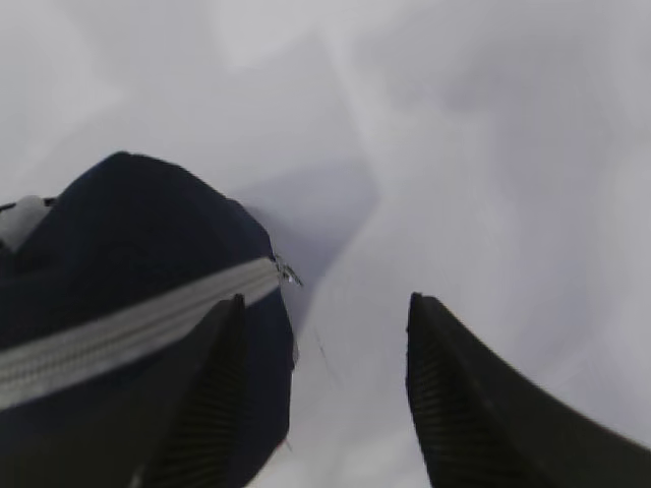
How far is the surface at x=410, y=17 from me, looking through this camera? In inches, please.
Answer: about 15.6 in
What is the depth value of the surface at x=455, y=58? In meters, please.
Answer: about 0.383 m
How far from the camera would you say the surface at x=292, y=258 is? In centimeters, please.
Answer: about 35.4 cm
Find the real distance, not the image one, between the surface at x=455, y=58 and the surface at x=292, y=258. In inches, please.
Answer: about 7.7 in
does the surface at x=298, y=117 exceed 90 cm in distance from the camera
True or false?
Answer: false
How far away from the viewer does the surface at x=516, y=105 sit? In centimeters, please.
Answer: about 36.6 cm
